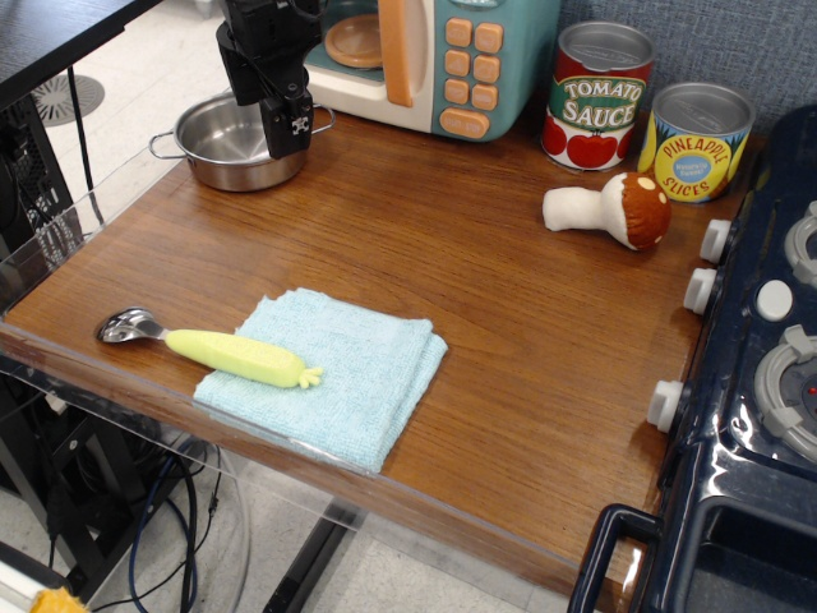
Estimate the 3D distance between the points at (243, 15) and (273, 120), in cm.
6.0
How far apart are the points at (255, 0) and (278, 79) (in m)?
0.05
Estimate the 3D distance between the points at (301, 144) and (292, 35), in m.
0.07
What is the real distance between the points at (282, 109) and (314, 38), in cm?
4.7
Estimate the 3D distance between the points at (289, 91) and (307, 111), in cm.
2.6
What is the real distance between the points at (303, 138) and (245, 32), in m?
0.08
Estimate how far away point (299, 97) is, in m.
0.44
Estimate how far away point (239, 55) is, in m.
0.46
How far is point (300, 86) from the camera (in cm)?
44.1
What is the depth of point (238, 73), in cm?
50.2
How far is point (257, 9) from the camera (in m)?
0.42
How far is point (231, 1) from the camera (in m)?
0.41
